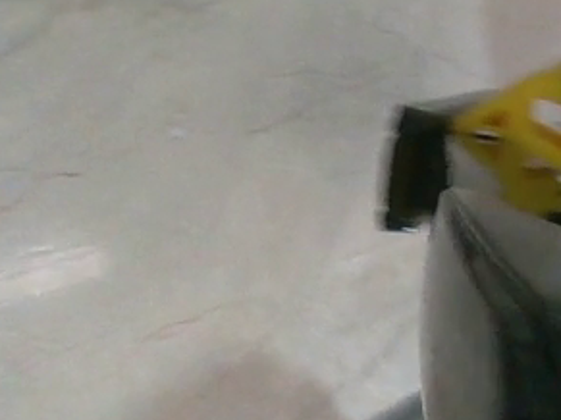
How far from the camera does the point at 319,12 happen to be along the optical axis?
270 mm

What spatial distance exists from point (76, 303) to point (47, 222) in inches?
1.14

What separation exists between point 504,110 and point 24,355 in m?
0.149

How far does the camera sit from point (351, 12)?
11.14 inches

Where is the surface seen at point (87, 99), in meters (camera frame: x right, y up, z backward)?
(-0.054, 0.031, -0.212)

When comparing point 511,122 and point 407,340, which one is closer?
point 511,122

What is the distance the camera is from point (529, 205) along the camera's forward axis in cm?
17.8

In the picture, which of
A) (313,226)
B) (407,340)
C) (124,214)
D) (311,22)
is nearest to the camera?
(124,214)

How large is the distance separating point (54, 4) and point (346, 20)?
120mm

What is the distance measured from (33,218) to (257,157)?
0.086 metres

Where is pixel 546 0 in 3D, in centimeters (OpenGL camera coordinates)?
(13.7, 10.8, -38.8)

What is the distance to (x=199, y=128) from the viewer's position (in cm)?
24.4

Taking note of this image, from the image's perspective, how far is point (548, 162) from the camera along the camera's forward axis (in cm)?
17.8

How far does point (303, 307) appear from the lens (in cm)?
30.8

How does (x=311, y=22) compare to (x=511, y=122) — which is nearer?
(x=511, y=122)

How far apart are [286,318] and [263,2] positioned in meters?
0.124

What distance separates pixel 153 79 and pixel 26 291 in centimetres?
7.2

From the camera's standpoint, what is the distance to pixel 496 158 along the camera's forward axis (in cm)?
18.2

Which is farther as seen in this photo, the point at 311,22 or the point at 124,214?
the point at 311,22

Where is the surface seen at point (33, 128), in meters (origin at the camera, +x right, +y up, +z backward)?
(-0.066, 0.022, -0.203)

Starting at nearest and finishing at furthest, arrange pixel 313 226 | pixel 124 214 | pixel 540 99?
pixel 540 99
pixel 124 214
pixel 313 226

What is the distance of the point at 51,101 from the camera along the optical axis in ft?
0.670

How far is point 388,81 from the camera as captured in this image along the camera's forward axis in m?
0.310
